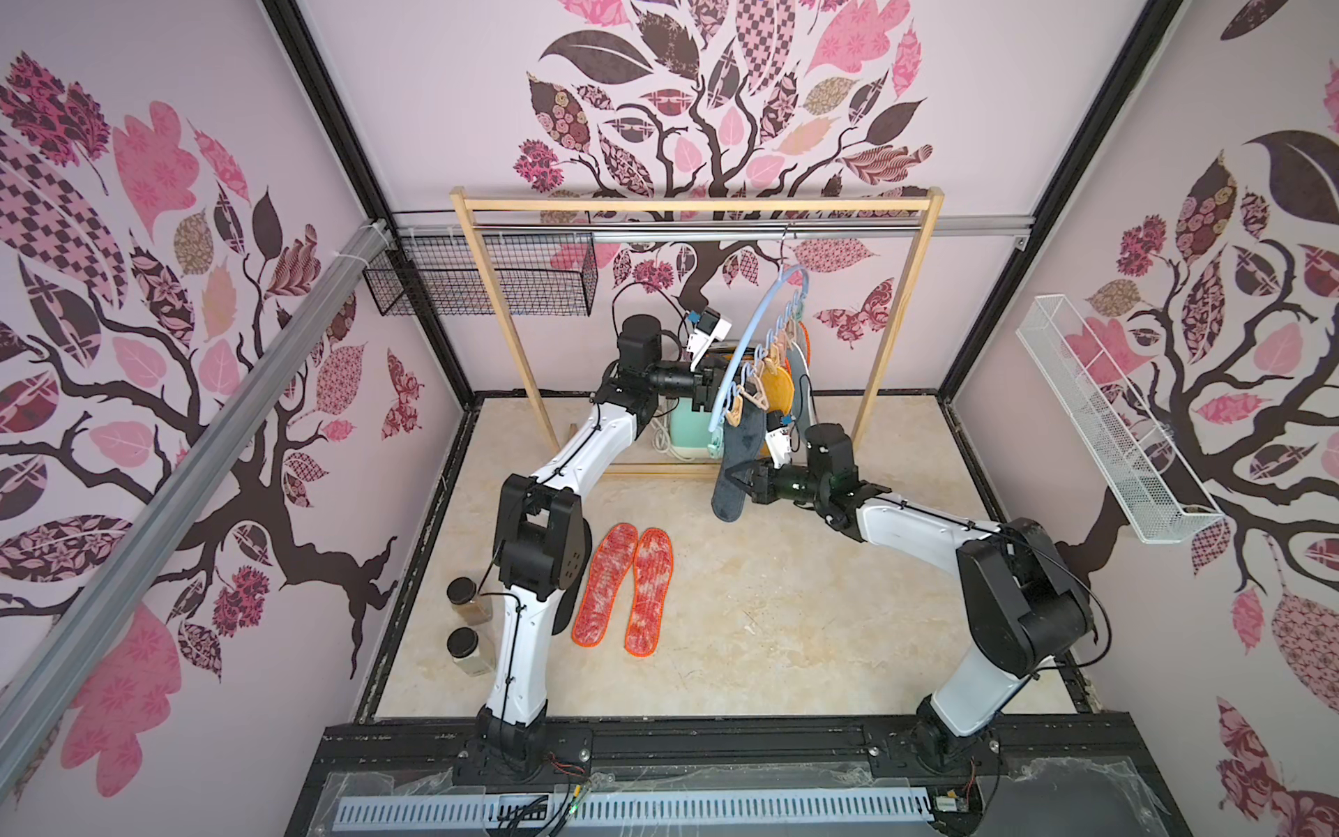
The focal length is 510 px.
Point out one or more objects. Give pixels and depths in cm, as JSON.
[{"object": "white wire shelf", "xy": [1153, 483], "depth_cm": 68.2}, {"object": "glass jar dark lid", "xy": [473, 607], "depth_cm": 82.3}]
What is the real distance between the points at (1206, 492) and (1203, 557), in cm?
8.7
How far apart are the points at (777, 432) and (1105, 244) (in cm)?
58.2
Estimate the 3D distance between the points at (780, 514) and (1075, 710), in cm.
55.0
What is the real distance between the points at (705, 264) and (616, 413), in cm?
47.2
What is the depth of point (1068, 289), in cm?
88.6
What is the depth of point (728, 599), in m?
0.91
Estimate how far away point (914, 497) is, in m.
1.06
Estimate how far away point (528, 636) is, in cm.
61.1
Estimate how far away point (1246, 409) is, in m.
0.61
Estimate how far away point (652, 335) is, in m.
0.73
